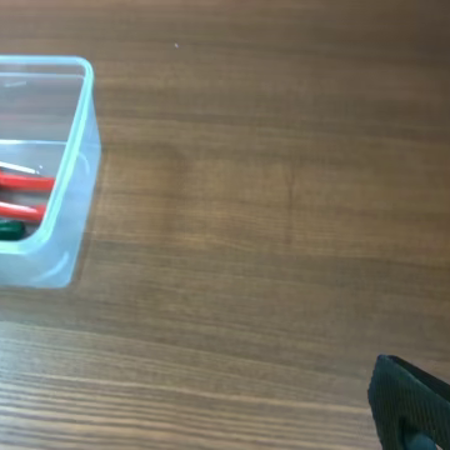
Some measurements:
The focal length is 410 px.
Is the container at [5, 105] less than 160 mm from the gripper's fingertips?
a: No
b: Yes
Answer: a
